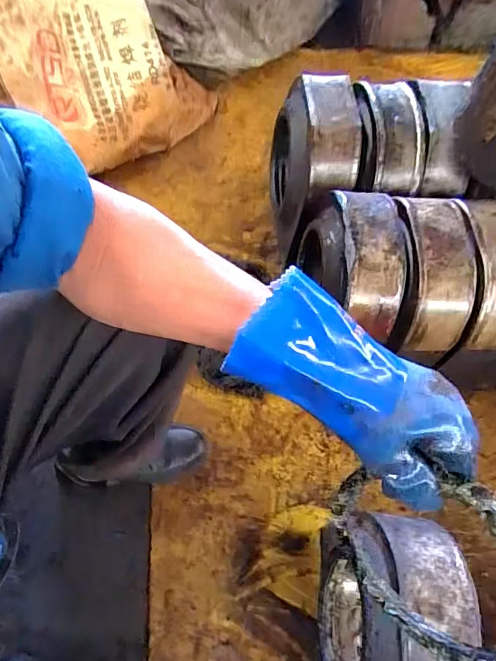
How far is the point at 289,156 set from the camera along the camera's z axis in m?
0.972

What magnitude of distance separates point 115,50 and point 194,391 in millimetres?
692

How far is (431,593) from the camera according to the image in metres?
0.475

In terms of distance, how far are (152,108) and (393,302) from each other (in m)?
0.663

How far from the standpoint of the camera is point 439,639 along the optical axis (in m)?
0.382

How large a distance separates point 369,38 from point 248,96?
44.3cm

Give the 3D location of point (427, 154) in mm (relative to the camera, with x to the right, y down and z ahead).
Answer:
(319, -304, 890)

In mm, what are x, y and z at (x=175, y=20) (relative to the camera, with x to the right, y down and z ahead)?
(-167, -663, 1088)

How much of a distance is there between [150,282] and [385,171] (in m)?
0.687

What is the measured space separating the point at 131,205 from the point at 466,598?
53.9 centimetres

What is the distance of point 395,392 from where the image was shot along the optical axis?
0.319 m

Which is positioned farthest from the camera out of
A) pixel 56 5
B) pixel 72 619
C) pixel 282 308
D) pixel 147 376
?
pixel 56 5

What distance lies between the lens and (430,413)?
1.054ft

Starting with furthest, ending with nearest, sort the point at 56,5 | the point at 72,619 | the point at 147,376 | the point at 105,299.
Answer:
the point at 56,5 > the point at 72,619 > the point at 147,376 > the point at 105,299

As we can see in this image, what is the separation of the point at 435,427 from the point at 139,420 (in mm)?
313

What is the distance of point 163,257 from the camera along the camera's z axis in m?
0.341

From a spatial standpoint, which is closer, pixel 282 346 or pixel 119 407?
pixel 282 346

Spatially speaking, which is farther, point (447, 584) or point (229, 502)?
point (229, 502)

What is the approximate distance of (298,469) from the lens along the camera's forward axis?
2.723ft

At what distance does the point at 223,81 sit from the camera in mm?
1210

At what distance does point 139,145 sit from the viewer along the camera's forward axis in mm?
1031

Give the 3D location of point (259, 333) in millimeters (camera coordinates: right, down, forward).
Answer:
(7, 5, 314)
